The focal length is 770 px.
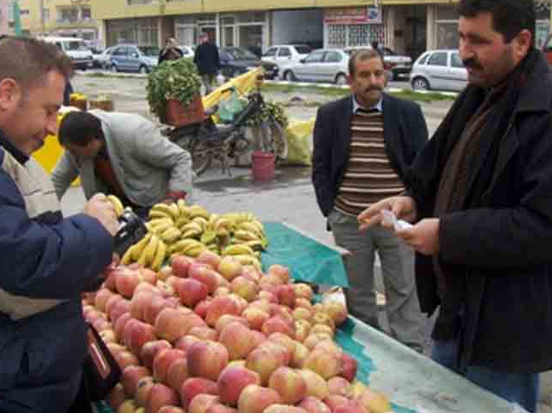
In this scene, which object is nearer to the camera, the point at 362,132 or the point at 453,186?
the point at 453,186

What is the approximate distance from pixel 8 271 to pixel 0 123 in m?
0.46

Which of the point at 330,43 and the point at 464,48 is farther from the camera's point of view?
the point at 330,43

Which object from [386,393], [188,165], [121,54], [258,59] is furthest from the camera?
[121,54]

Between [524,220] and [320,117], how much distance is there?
8.92ft

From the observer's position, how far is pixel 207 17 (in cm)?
4874

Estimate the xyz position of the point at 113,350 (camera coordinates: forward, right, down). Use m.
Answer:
(3.12, -0.66, 0.59)

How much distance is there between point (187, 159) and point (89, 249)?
3.06 m

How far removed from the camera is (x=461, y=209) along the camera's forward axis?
2.67 m

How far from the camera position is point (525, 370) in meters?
2.62

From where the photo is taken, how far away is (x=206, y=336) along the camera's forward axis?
2.81 meters

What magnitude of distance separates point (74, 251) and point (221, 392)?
692 millimetres

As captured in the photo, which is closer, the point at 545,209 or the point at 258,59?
the point at 545,209

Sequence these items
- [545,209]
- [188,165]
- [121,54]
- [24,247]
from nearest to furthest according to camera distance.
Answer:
1. [24,247]
2. [545,209]
3. [188,165]
4. [121,54]

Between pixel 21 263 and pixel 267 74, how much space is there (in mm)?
31164

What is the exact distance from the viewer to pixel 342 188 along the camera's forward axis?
16.2 feet

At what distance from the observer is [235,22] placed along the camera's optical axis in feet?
152

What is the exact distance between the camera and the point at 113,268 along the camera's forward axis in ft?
12.1

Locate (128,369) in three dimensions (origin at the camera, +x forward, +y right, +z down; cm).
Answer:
(294, -57, 63)

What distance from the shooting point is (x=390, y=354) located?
316 cm

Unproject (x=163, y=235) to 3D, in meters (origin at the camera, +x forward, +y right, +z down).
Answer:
(4.26, -0.63, 0.16)

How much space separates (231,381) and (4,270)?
31.6 inches

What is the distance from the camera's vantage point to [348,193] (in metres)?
4.92
